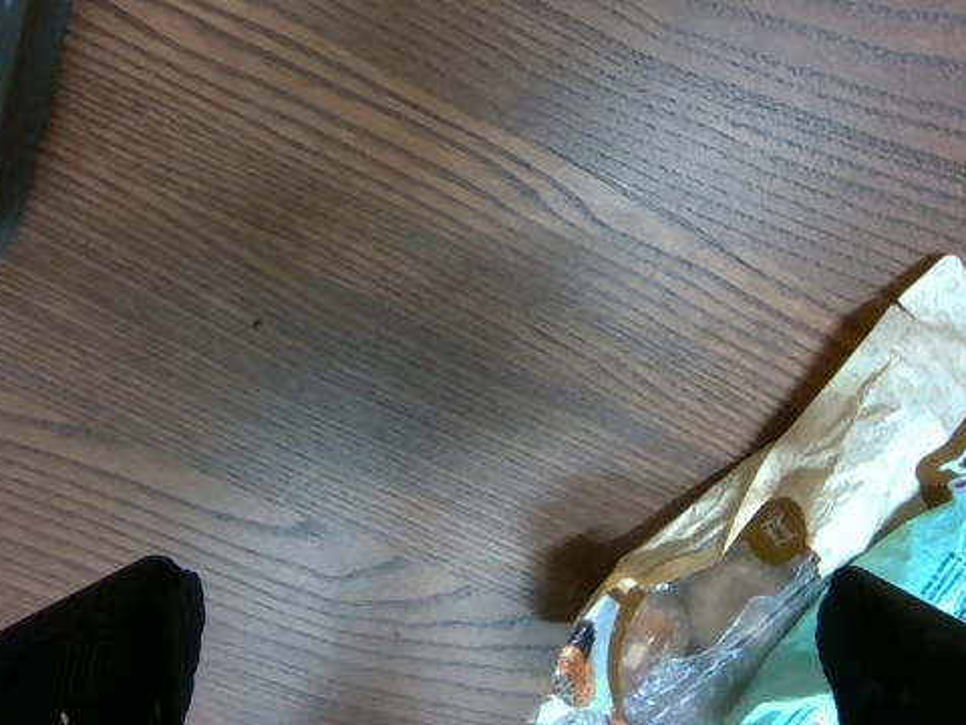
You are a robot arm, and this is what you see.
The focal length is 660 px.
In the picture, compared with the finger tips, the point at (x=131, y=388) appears higher.
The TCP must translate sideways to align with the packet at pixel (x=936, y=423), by 15.0 centimetres to the right.
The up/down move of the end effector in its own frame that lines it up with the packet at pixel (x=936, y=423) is 4.5 centimetres down.
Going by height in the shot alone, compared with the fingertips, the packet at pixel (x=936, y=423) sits higher.
